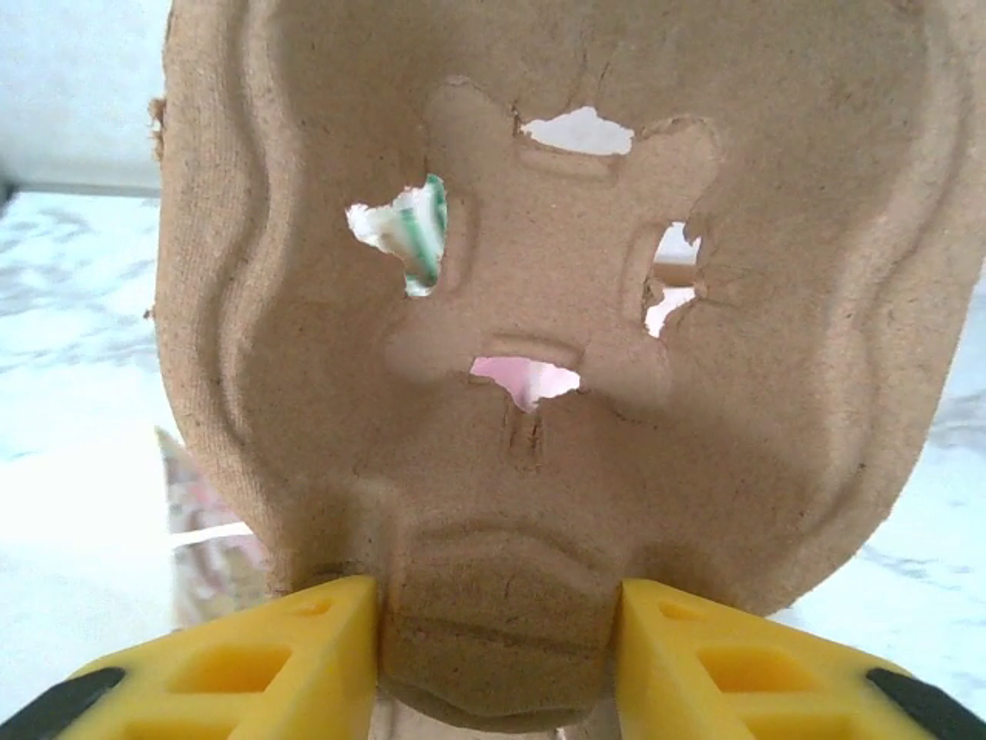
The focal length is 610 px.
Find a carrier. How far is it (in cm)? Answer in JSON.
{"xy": [555, 278], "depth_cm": 9.8}
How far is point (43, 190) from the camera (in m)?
0.742
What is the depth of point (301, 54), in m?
0.073
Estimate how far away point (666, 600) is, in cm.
8.1
